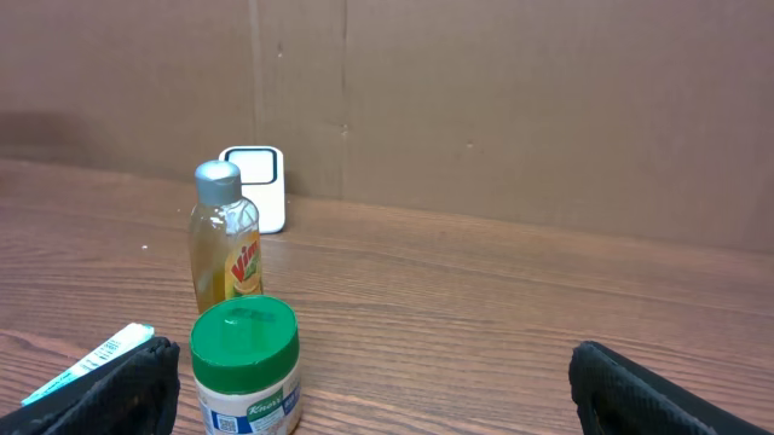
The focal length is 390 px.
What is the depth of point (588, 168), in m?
0.56
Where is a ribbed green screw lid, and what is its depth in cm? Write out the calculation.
Pixel: (246, 330)
Endpoints: (191, 350), (298, 339)
Apparent size = sqrt((298 - 191)**2 + (350 - 339)**2) = 108 px
Real size ~ 6.2 cm
Distance from the camera = focal length * real size / apparent size = 390 * 6.2 / 108 = 22.4 cm
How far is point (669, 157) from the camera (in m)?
0.53
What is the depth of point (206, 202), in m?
0.28
